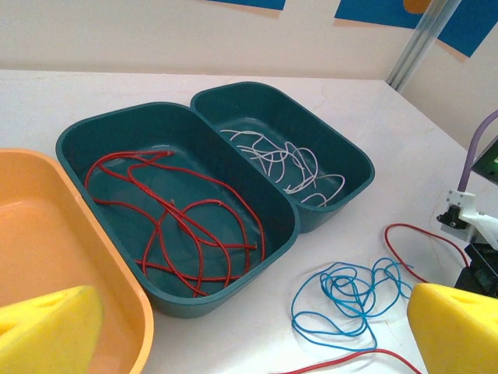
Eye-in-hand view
Swinging the camera right or left would put the shallow orange plastic tray near (56, 248) farther from the centre of view. Which is it?
1: left
2: right
2: right
Tapping the dark teal oblong plastic tray near (156, 125) on its right edge sends it which way, away from the centre or toward the centre of the image?
1: toward the centre
2: away from the centre
2: away from the centre
